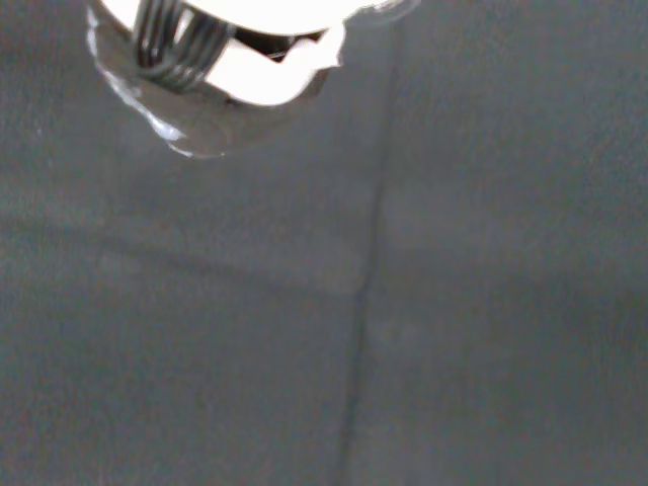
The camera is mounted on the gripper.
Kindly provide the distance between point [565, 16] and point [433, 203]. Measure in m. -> 0.156 m
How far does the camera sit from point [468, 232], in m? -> 0.310 m
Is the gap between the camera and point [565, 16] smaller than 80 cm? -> Yes
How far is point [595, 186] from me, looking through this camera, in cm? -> 34.0 cm
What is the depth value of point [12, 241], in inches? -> 9.9 in
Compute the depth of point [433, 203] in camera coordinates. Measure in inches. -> 12.2 in
